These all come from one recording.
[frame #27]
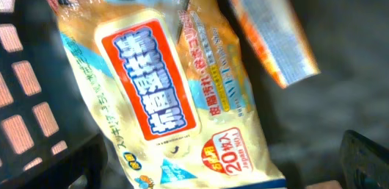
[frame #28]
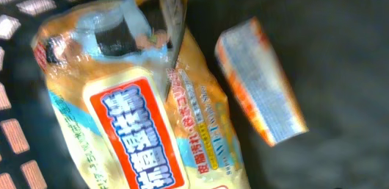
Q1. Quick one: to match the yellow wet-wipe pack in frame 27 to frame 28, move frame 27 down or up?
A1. Down

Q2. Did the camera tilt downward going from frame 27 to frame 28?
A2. No

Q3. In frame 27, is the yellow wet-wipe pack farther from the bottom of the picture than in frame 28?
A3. Yes

